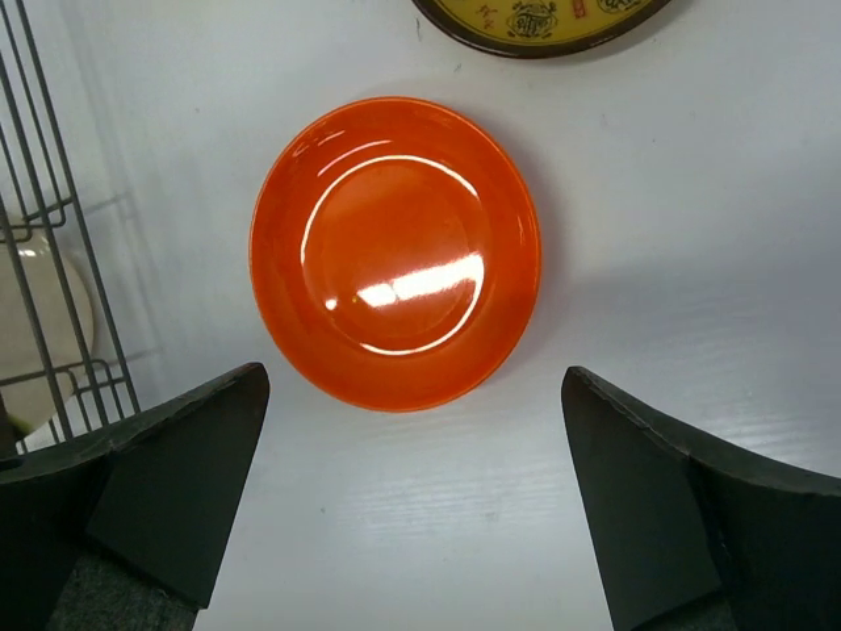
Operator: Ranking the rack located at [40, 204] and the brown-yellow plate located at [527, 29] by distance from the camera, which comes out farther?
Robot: The rack, I'd say.
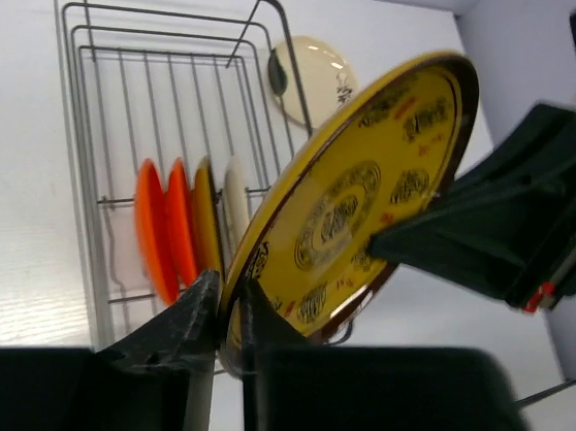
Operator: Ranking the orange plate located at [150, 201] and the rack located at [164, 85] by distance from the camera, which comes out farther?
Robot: The rack, I'd say.
